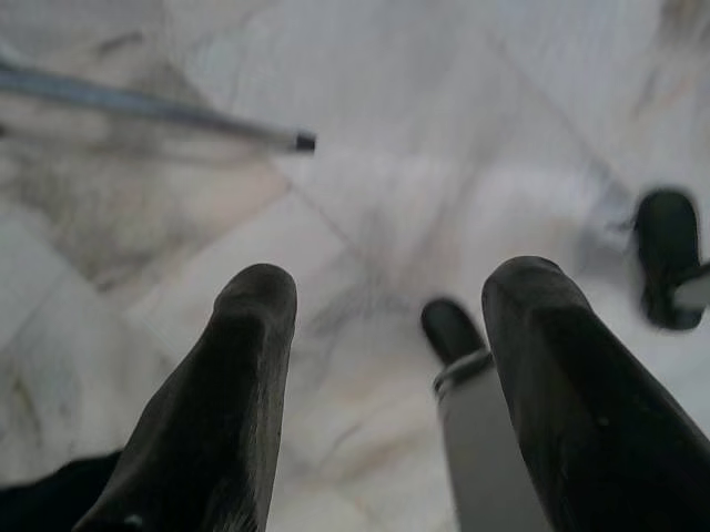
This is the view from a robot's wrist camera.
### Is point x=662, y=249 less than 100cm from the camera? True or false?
true

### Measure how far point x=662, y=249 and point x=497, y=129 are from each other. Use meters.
approx. 0.25m

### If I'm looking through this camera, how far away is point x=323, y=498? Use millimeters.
approx. 655mm

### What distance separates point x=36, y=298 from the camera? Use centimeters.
approx. 64cm

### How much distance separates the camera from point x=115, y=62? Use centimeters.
approx. 59cm

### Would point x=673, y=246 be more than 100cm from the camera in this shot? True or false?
false

